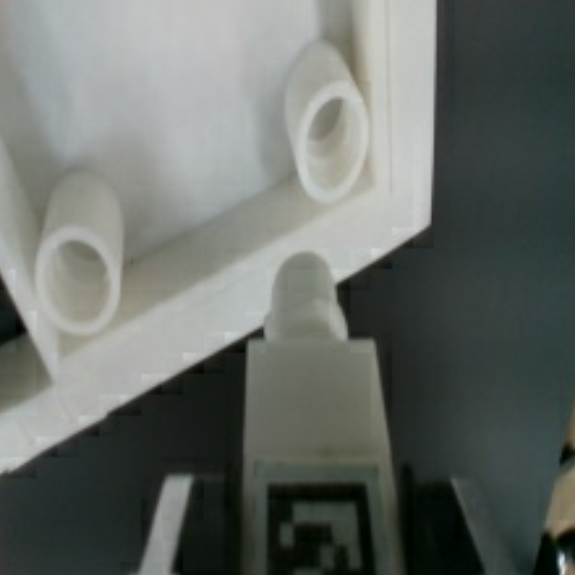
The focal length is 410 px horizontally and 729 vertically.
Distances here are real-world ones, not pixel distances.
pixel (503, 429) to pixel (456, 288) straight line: 12.1 cm
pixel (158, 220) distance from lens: 20.6 cm
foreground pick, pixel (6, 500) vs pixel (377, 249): pixel (377, 249)
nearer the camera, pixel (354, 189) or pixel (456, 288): pixel (354, 189)
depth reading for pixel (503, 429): 34.6 cm
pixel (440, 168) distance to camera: 23.5 cm
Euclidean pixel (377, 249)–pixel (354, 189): 2.4 cm
